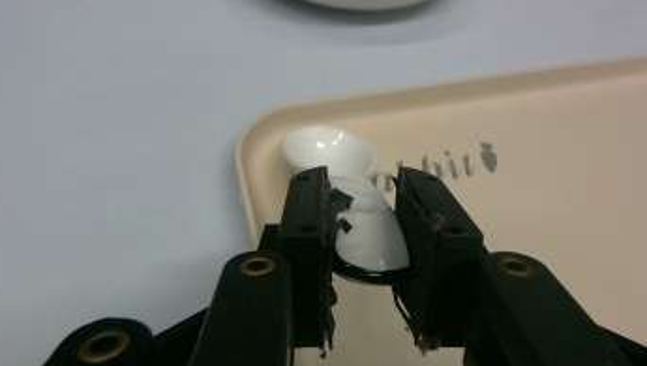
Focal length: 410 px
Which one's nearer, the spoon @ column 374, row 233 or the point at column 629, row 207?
spoon @ column 374, row 233
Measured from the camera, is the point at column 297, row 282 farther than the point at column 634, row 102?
Nope
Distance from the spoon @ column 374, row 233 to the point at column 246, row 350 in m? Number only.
0.050
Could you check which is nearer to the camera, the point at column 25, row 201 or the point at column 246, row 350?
point at column 246, row 350
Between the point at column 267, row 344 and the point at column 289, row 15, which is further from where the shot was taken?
point at column 289, row 15
